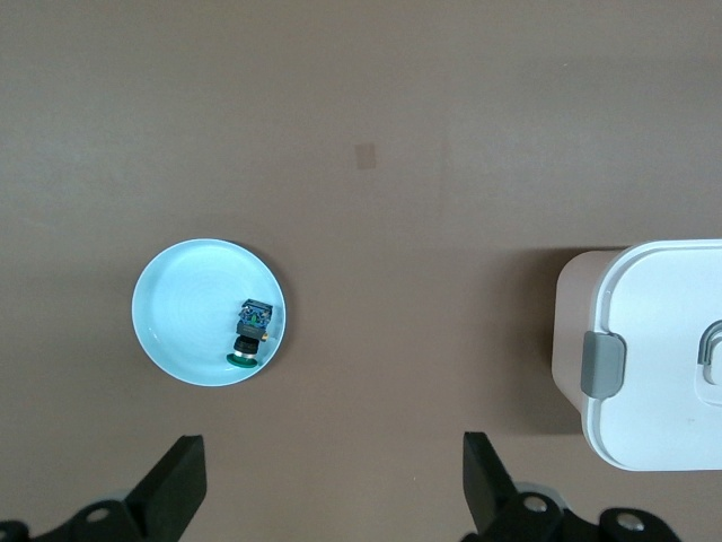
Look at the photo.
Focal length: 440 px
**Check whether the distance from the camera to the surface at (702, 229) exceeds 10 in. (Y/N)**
Y

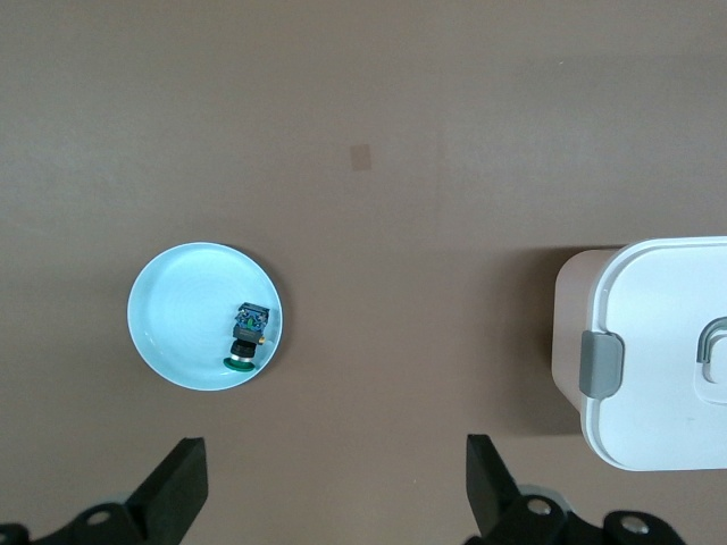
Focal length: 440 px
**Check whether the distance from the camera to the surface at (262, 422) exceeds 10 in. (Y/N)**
Y

